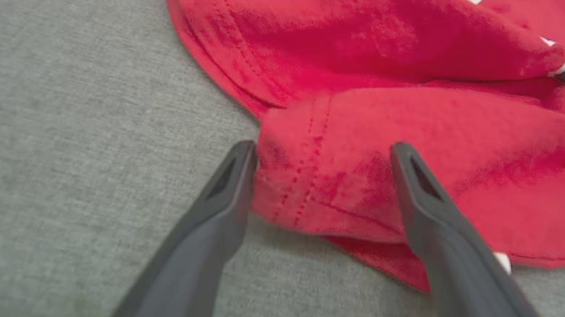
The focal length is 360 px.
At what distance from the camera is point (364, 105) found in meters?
0.120

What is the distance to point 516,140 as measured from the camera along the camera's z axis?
125 mm

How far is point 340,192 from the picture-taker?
0.111 metres

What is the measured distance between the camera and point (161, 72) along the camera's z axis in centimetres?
14.8

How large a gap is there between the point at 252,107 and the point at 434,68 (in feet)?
0.289

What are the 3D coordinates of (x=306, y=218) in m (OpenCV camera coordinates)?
(0.008, 0.019, 0.112)

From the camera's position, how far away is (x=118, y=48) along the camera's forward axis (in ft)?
0.496

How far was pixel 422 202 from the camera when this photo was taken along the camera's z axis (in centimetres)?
7.8

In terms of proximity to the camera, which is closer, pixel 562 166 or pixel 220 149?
pixel 220 149

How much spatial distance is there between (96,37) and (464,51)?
0.158 meters

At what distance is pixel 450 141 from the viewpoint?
119mm

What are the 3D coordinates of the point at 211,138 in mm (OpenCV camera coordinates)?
(-26, -8, 136)

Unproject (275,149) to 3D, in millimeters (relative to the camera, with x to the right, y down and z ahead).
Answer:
(-2, -3, 109)

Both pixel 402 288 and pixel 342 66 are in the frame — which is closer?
pixel 402 288

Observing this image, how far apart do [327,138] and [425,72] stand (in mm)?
82

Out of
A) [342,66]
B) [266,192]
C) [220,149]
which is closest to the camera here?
[266,192]

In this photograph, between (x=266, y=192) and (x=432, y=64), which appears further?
(x=432, y=64)

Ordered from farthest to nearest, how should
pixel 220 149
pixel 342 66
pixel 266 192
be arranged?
pixel 342 66, pixel 220 149, pixel 266 192

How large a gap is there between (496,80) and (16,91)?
0.196 meters

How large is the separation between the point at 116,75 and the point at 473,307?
141 mm

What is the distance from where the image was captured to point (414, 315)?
11.7cm

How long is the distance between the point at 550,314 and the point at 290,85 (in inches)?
5.45

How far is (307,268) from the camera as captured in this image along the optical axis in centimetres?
11.8
